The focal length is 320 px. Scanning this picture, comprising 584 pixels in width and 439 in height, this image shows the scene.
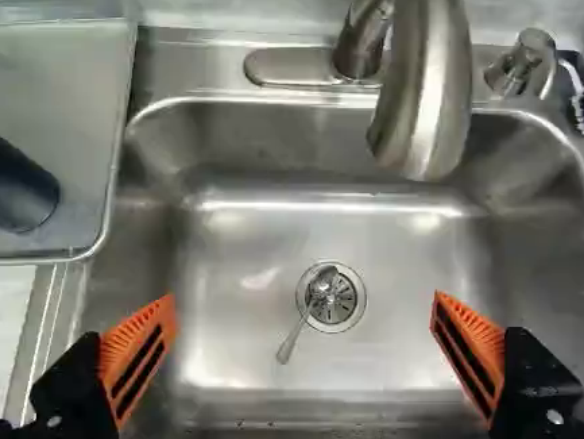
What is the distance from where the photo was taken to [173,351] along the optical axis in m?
0.464

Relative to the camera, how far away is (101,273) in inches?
13.03

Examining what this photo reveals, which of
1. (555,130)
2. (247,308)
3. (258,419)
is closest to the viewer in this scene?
(555,130)

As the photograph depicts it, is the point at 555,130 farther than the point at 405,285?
No

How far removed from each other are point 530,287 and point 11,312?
0.600 meters

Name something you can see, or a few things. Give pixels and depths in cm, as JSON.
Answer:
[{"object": "metal tray", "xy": [39, 39], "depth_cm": 39.8}, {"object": "drain", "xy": [339, 310], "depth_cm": 51.0}, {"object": "sink", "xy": [437, 241], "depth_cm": 55.2}]

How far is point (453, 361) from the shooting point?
0.152 meters

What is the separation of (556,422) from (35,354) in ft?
1.223

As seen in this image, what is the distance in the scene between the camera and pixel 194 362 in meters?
0.473

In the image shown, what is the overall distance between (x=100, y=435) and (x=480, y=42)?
1.770ft

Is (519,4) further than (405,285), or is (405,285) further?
(405,285)

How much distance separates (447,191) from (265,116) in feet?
1.130

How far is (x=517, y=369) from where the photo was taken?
0.365ft

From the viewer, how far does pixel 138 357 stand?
0.141 m

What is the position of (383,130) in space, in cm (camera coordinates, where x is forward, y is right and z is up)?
(16.6, 4.7, 4.6)

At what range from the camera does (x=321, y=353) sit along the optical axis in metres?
0.489

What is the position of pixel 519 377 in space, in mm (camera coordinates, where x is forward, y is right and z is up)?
(108, 80, -55)

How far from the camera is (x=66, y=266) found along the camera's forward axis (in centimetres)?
31.5
